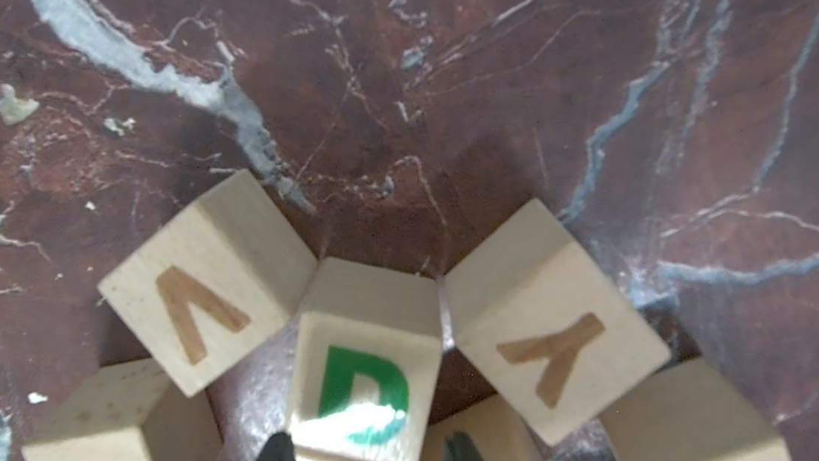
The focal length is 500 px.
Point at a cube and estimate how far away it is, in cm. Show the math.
Location: (206, 293)
Opposite edges: (167, 223), (263, 341)
Apparent size = √((263 - 167)² + (341 - 223)²) = 152 px
True size ≈ 2.9 cm
Distance from the camera = focal length × true size / apparent size = 500 × 2.9 / 152 = 9.5 cm
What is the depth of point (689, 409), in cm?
11.3
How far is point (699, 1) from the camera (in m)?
0.111
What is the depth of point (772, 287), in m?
0.121
